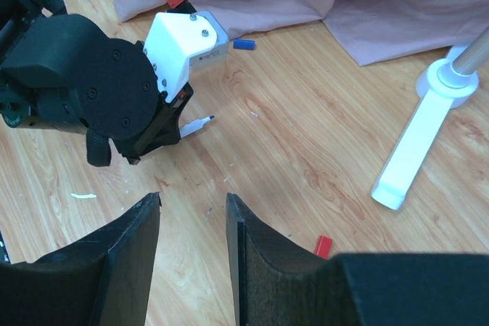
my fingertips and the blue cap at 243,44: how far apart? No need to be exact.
About 354mm.
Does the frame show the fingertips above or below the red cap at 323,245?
Above.
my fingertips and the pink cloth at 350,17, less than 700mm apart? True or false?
True.
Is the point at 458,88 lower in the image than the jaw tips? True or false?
False.
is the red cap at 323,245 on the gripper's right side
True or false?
True.
